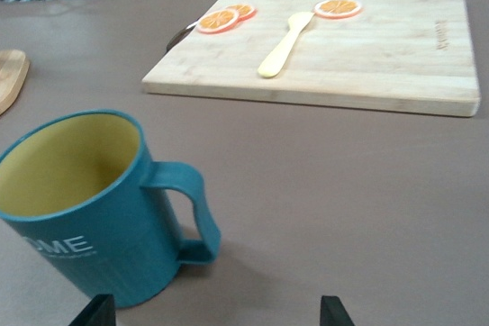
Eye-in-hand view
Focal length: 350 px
Q1. Determine whether the cup located at 84,207 is narrower than 100 millimeters. Write 1 for yes and 0 for no. If something is missing from the image, reply "NOT_FOUND".
A1. 1

Q2. The board located at 336,45 — depth (mm)? Roughly is fine. If something is missing from the image, reply "NOT_FOUND".
A2. About 378 millimeters.

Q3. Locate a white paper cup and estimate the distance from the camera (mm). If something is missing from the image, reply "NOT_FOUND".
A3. NOT_FOUND

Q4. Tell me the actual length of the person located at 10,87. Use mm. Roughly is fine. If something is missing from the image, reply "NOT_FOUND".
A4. NOT_FOUND

